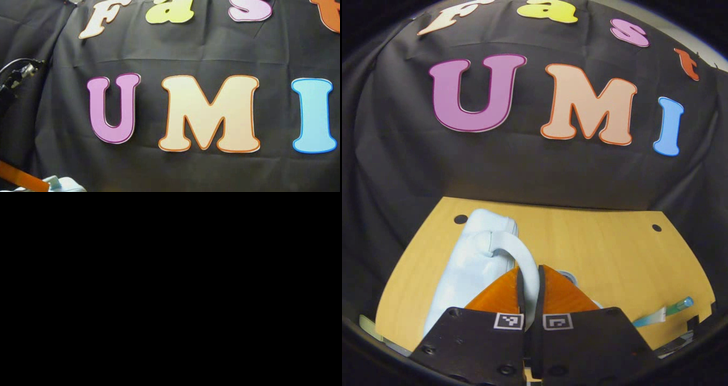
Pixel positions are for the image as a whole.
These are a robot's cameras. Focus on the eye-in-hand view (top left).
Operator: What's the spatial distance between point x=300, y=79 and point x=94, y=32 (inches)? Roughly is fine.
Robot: 42 inches
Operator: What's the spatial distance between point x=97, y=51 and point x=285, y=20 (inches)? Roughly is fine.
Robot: 36 inches
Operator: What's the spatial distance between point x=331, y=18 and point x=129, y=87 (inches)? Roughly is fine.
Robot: 39 inches
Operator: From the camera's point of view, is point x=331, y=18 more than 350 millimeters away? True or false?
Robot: true
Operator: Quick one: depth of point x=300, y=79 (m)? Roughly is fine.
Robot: 0.64 meters
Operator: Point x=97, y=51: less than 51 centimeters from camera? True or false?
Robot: false
